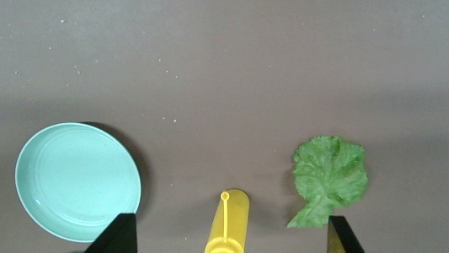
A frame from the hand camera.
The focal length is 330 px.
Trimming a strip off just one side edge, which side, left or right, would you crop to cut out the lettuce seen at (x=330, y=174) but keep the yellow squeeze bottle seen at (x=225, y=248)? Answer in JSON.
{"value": "right"}
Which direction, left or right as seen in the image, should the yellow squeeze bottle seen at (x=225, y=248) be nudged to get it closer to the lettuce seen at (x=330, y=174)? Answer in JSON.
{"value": "right"}
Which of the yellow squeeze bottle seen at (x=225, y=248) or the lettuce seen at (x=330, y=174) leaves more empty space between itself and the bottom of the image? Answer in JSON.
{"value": "the lettuce"}
